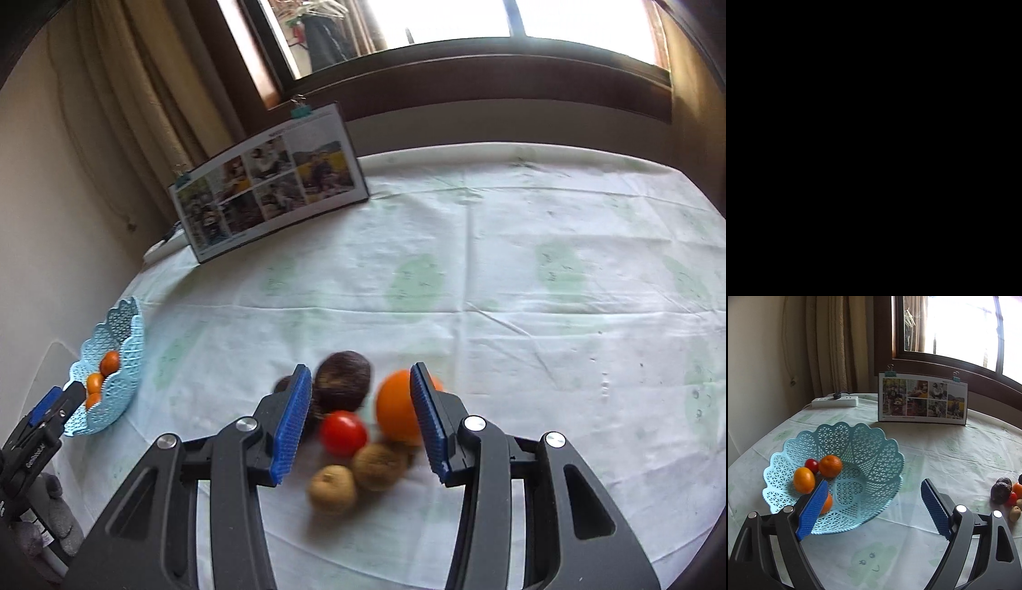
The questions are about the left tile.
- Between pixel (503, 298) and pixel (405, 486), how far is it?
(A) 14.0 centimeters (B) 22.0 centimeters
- A
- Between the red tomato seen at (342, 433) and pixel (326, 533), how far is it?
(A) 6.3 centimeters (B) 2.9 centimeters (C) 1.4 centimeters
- A
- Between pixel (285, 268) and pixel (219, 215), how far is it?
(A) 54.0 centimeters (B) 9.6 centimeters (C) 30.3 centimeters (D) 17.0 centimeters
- D
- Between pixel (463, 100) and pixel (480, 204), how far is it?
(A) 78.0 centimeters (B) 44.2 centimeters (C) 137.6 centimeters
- B
